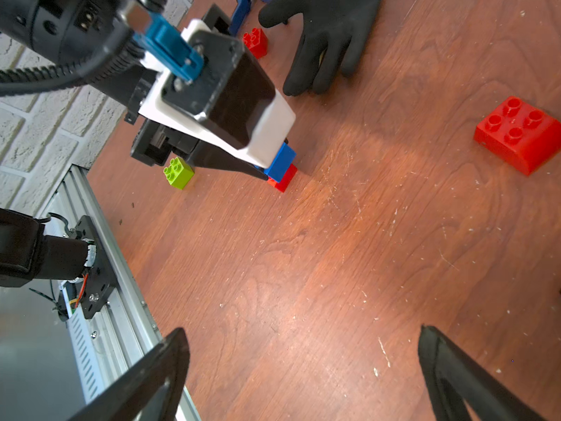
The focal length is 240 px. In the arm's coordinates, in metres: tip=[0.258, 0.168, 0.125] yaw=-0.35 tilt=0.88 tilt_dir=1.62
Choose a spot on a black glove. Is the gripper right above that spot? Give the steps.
Black glove: at (337, 21)
Going straight down, the gripper lands at: (367, 317)
Gap right in the picture ≈ -0.008 m
Gap up in the picture ≈ 0.301 m
Picture right, in the arm's axes = (cos(yaw), sin(yaw)) = (cos(-0.35), sin(-0.35)) = (0.939, -0.343)
Picture up, in the arm's axes = (-sin(yaw), cos(yaw)) = (0.343, 0.939)
Move = gap right × picture right + gap up × picture up = -0.008 × (0.939, -0.343) + 0.301 × (0.343, 0.939) = (0.096, 0.285) m
Goal = tip + move = (0.258, 0.168) + (0.096, 0.285) = (0.354, 0.453) m
Length of the move = √(0.096² + 0.285²) = 0.301 m
Lined up (within 0.02 m)? 0.301 ≥ 0.02, so no
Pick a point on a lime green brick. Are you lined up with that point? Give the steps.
Lime green brick: at (178, 171)
Going straight down, the gripper lands at: (367, 317)
Gap right in the picture ≈ -0.255 m
Gap up in the picture ≈ 0.172 m
Picture right, in the arm's axes = (cos(yaw), sin(yaw)) = (cos(-0.35), sin(-0.35)) = (0.939, -0.343)
Picture up, in the arm's axes = (-sin(yaw), cos(yaw)) = (0.343, 0.939)
Move = gap right × picture right + gap up × picture up = -0.255 × (0.939, -0.343) + 0.172 × (0.343, 0.939) = (-0.180, 0.249) m
Goal = tip + move = (0.258, 0.168) + (-0.180, 0.249) = (0.078, 0.417) m
Length of the move = √((-0.180)² + 0.249²) = 0.307 m
Lined up (within 0.02 m)? 0.307 ≥ 0.02, so no
